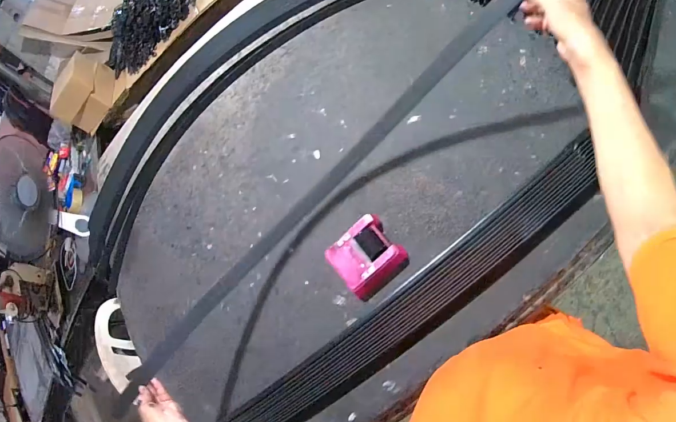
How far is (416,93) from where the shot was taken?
1.815ft

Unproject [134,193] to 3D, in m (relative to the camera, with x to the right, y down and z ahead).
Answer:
(-0.633, -0.045, 0.944)

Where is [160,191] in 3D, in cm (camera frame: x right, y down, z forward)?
(-50.4, -4.9, 89.6)

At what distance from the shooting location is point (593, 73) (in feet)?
0.91

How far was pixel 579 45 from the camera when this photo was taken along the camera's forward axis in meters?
0.29

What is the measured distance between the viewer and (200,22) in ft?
3.97

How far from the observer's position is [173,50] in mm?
1220

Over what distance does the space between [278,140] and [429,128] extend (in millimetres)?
334

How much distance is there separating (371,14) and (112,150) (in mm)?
973

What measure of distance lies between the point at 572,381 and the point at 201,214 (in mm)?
791

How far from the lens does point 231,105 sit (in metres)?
0.87

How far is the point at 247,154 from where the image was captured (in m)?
0.80

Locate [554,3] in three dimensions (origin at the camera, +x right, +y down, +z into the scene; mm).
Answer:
(236, -248, 301)

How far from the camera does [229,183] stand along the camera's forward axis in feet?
2.61

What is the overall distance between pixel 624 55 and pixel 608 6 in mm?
150

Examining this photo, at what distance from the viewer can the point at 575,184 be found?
1.556 feet
